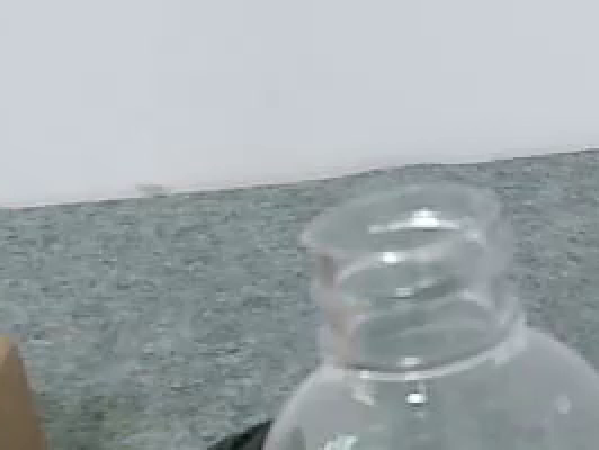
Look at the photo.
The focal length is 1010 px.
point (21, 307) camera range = 42.8 centimetres
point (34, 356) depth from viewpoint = 39.9 centimetres
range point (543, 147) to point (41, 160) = 23.9 centimetres
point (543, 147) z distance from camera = 50.0 centimetres
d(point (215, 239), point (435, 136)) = 12.0 centimetres
